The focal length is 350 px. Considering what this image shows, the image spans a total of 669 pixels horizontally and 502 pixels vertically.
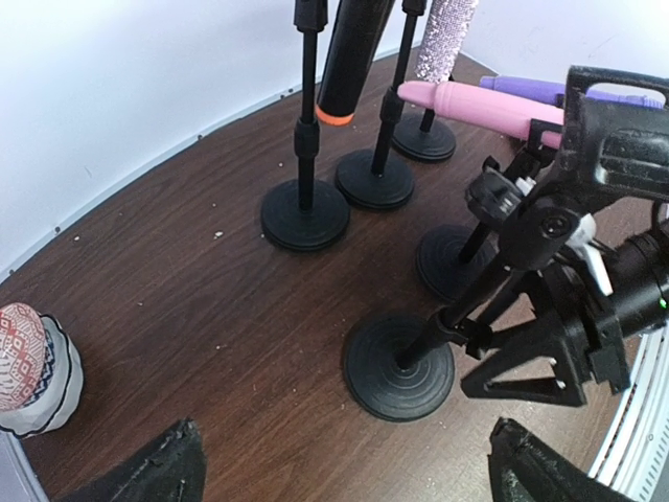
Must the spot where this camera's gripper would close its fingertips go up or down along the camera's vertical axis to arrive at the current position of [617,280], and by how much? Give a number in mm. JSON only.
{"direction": "up", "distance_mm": 42}

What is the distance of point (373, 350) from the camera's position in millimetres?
340

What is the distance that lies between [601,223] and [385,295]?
424 millimetres

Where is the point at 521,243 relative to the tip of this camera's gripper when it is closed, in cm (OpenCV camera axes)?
(6.7, -6.0, 3.1)

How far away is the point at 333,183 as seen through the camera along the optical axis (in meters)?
0.47

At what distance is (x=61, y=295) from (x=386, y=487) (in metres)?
0.44

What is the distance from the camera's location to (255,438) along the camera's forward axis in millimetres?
300

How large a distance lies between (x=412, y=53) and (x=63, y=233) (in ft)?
2.57

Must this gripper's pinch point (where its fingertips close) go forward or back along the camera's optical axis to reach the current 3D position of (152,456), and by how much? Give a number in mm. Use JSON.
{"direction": "back", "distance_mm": 25}

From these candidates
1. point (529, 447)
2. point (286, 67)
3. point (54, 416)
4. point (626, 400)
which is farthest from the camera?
point (286, 67)

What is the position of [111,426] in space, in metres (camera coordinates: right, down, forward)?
(-0.240, 0.170, 0.283)

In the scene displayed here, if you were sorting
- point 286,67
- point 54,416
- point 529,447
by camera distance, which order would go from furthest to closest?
point 286,67 > point 54,416 > point 529,447

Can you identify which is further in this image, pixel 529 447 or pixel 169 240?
pixel 169 240

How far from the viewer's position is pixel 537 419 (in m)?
0.33

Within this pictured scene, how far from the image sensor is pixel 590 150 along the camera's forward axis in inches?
3.23

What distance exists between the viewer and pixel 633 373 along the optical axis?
36.0cm

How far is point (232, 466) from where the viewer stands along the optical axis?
0.28 metres

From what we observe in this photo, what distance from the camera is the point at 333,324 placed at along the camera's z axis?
14.48 inches

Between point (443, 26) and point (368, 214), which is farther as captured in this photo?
point (368, 214)

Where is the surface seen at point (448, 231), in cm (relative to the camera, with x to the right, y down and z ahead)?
(13.1, -3.8, 42.7)

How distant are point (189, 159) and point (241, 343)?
0.968 feet

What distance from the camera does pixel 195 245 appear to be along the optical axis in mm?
401

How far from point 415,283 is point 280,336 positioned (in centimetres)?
16.4

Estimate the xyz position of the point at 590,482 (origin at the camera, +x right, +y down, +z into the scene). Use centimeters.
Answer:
(5.4, 4.8, 5.3)

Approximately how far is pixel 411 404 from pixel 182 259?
0.30m

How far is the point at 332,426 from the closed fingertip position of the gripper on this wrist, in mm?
245

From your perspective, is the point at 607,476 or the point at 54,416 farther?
the point at 607,476
